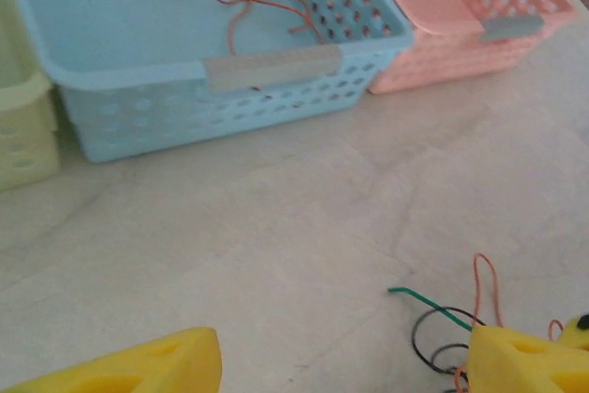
Gripper needs to face the blue basket at (133, 49). What's the shift across and up/down?
(A) 14 cm to the right; 3 cm up
(B) 14 cm to the left; 3 cm down
(C) 14 cm to the left; 3 cm up
(D) 14 cm to the right; 3 cm down
Answer: C
For a student exercise: find the displacement, in the gripper frame, from the fingertips to the pale yellow basket at (27, 117).
(A) 13 cm to the right; 2 cm up; 11 cm forward
(B) 13 cm to the right; 2 cm down; 11 cm forward
(C) 13 cm to the left; 2 cm up; 11 cm forward
(D) 13 cm to the left; 2 cm down; 11 cm forward
Answer: C
How far must I push the gripper forward so the fingertips line up with the blue basket at (133, 49)?
(A) 11 cm
(B) 49 cm
(C) 104 cm
(D) 23 cm
Answer: D
